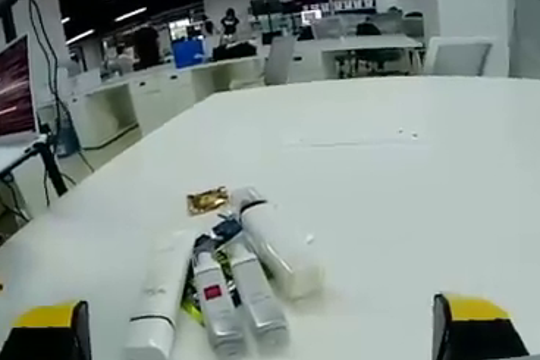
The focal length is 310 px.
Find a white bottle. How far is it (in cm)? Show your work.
Position in the image: (285, 252)
Edges: (256, 253), (296, 228)
Size in the image = √((296 − 256)² + (253 − 228)²) = 47 px
Physical size ≈ 4.6 cm
Depth = focal length × physical size / size in the image = 310 × 4.6 / 47 = 30.3 cm
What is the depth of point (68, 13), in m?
4.571
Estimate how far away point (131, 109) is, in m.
3.903
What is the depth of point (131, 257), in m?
0.372
